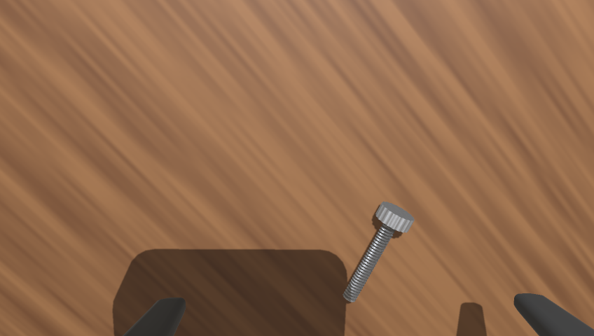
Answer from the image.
<question>How far off is the bolt at pixel <391, 223> from pixel <352, 176>?</question>
<answer>1.6 cm</answer>
<question>Please report the distance between the lens and the bolt at pixel <391, 223>.</question>
<answer>12.8 cm</answer>
<question>Estimate the distance between the camera and pixel <352, 176>.</question>
<answer>13.4 cm</answer>
<question>Estimate the distance between the camera and pixel <287, 48>.</question>
<answer>12.4 cm</answer>
<question>is the camera less than 20 cm away from pixel <239, 81>
Return a boolean.</question>
<answer>true</answer>
<question>How far back from the lens is pixel <455, 123>?</question>
<answer>13.0 cm</answer>
<question>Depth of pixel <540, 255> from the viewer?</question>
<answer>14.2 cm</answer>
